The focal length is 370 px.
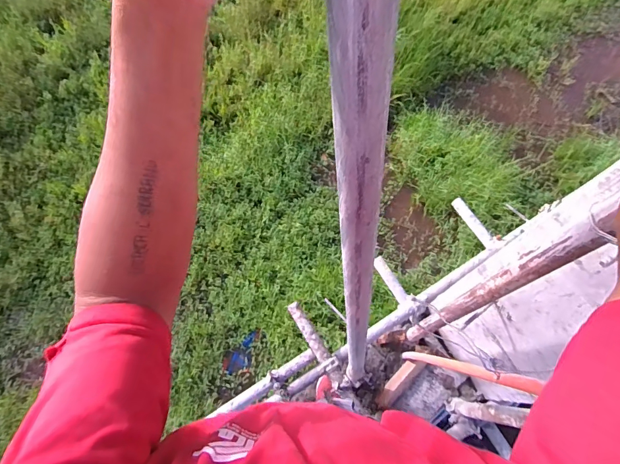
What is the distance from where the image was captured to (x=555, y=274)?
74.1 cm

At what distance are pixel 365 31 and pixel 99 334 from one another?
294mm

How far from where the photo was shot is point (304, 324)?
4.149ft

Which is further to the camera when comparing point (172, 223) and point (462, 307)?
point (462, 307)

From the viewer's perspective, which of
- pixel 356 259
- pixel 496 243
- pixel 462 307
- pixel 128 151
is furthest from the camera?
pixel 496 243

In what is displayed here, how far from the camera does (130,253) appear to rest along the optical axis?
0.305 metres

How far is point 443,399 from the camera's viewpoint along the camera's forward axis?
50.81 inches

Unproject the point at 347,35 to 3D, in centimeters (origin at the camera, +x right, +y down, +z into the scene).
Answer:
(2.5, -13.0, 24.4)

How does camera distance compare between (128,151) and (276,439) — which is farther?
(276,439)

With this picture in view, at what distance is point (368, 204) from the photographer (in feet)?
1.320

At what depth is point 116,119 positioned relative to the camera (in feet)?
0.866

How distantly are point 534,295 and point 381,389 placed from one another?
2.313ft

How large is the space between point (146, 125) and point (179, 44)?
0.060m

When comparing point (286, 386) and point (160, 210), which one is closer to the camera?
point (160, 210)

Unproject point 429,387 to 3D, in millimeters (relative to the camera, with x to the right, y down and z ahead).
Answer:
(418, 548, 1302)

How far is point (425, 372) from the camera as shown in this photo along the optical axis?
1313 mm

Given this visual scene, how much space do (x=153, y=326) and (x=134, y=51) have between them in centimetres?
21.7

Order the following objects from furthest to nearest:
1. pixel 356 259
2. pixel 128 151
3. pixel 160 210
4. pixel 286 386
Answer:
pixel 286 386, pixel 356 259, pixel 160 210, pixel 128 151

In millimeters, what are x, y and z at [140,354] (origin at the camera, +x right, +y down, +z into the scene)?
(-134, 97, 294)

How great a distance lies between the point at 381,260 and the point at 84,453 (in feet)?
4.200

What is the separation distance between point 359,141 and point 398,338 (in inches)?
46.10

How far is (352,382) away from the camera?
3.972ft

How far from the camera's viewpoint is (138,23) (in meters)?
0.232
